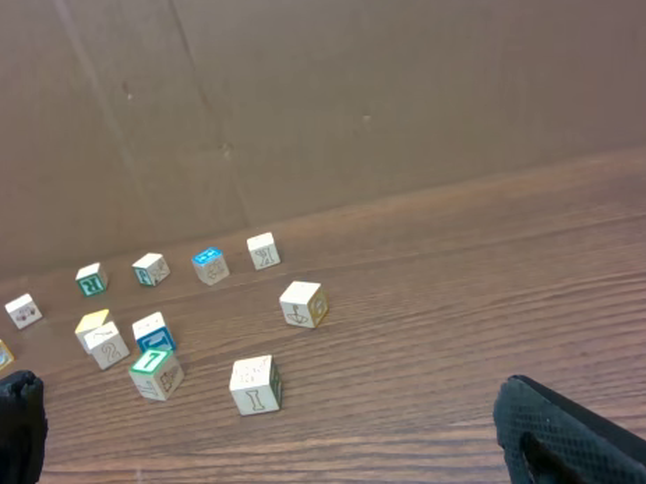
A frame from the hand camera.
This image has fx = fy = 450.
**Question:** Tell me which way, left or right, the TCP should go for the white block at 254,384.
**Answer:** Left.

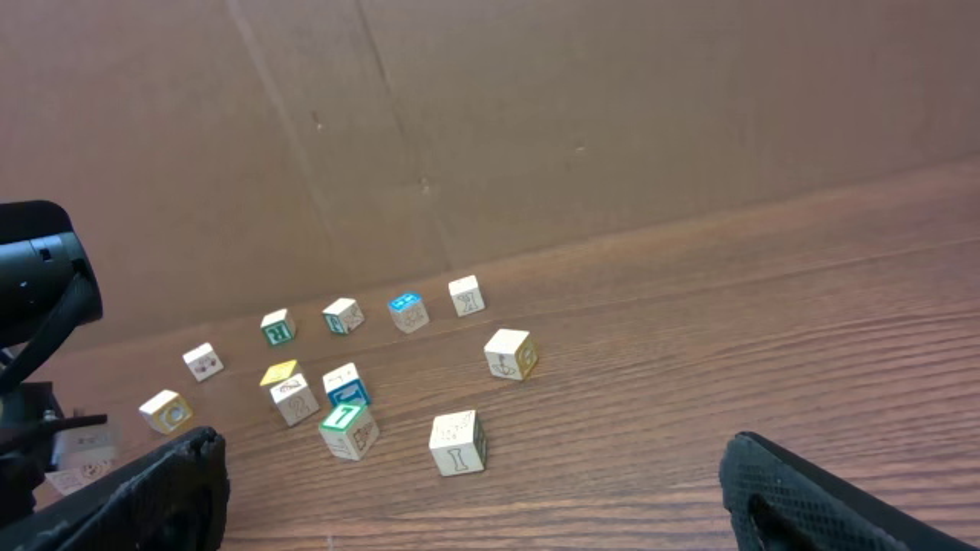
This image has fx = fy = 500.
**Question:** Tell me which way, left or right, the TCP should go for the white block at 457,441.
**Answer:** Left.

